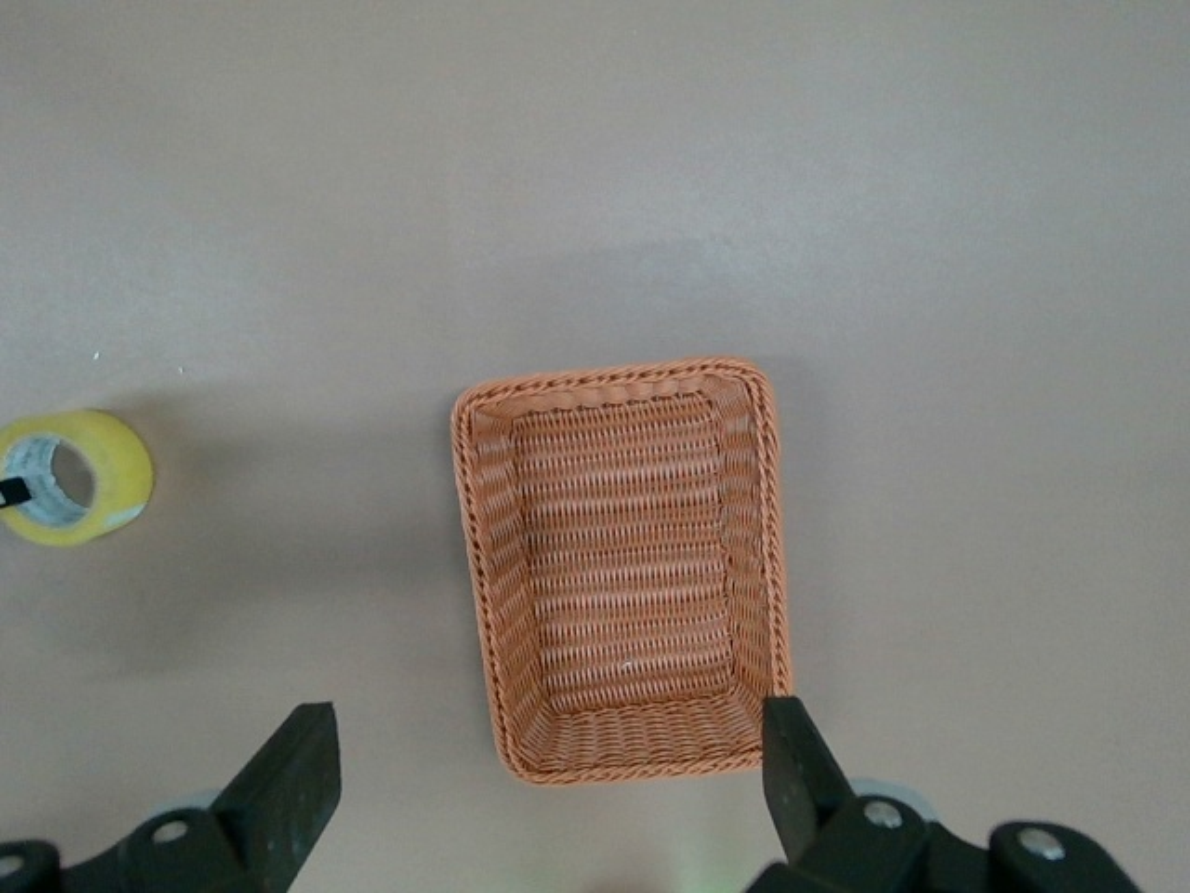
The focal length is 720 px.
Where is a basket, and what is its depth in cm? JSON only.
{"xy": [623, 560], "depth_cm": 61.9}
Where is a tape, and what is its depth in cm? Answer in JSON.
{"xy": [73, 477], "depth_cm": 62.6}
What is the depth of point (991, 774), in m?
0.645
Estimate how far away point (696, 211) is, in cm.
56.5
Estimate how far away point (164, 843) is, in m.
0.100
